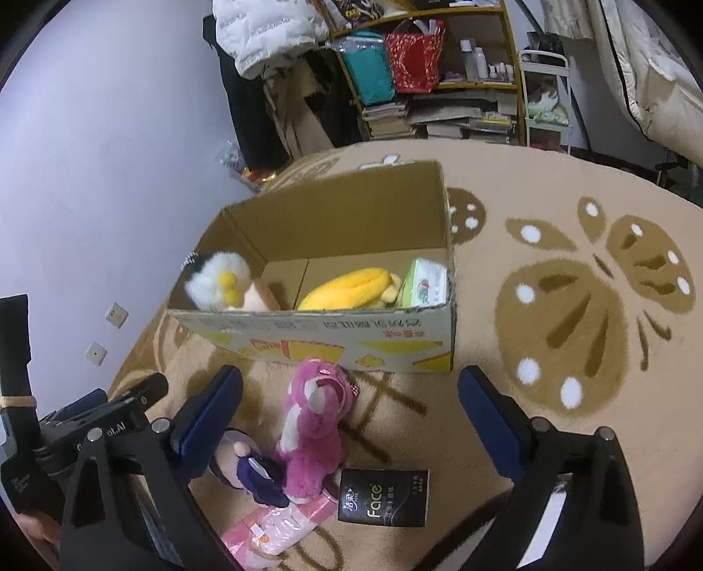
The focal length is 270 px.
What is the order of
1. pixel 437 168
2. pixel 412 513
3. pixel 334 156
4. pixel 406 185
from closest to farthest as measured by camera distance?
pixel 412 513, pixel 437 168, pixel 406 185, pixel 334 156

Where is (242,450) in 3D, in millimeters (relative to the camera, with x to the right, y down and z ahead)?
(-70, 102, 142)

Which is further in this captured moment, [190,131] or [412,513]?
[190,131]

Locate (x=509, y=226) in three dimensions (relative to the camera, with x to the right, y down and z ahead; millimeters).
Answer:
(185, -76, 273)

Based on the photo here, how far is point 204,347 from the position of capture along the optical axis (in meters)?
0.32

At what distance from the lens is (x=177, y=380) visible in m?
0.29

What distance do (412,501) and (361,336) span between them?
125 mm

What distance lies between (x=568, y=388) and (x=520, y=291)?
4.12 inches

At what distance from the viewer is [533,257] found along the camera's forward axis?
0.24 metres

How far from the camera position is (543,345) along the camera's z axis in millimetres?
190

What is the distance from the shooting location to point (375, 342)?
17.3cm

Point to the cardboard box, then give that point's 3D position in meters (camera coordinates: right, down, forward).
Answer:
[334,347], at (-0.012, 0.040, 0.190)

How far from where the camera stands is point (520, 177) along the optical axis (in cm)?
32.0

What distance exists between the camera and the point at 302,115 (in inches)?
38.29

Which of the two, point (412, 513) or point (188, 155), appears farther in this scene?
point (188, 155)

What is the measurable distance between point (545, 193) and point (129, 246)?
1.32m

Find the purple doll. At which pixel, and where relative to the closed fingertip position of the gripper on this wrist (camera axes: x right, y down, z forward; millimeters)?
(259, 476), offset (-62, 87, 13)

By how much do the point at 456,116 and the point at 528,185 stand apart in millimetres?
802

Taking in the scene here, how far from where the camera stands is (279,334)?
0.621 feet
